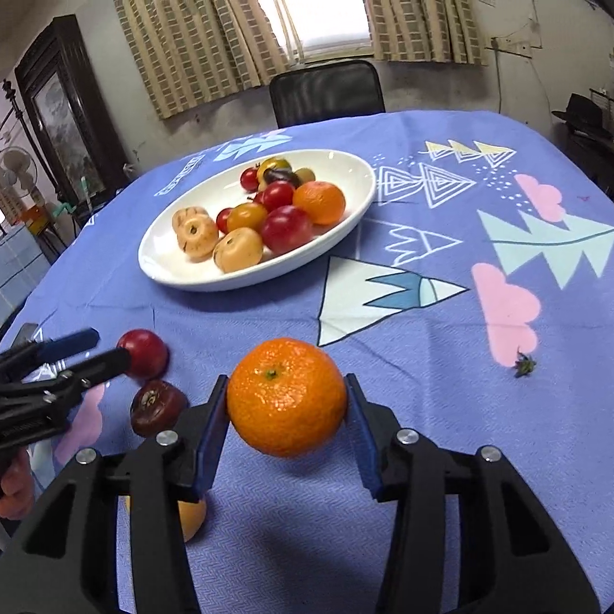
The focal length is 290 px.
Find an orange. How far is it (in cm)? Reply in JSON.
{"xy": [285, 393], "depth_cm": 9.2}
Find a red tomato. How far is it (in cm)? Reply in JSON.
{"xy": [288, 226], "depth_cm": 21.4}
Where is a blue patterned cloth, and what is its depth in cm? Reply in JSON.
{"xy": [485, 252], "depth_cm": 19.0}
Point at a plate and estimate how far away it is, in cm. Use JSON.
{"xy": [162, 260], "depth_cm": 27.9}
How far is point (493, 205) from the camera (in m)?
0.223
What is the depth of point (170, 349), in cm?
21.2
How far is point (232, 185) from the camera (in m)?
0.366
